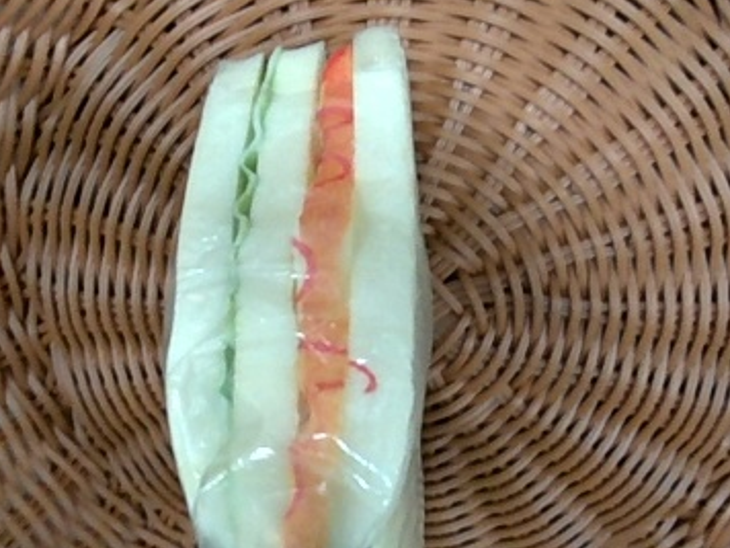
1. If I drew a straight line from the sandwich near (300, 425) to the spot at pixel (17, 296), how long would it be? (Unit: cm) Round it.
13 centimetres
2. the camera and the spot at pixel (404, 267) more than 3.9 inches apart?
Yes
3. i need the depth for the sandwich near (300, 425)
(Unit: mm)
140 millimetres
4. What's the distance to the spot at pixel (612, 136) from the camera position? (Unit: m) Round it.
0.21 metres
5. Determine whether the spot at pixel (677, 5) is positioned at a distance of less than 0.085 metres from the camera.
No
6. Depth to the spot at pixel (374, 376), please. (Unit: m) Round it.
0.14 metres
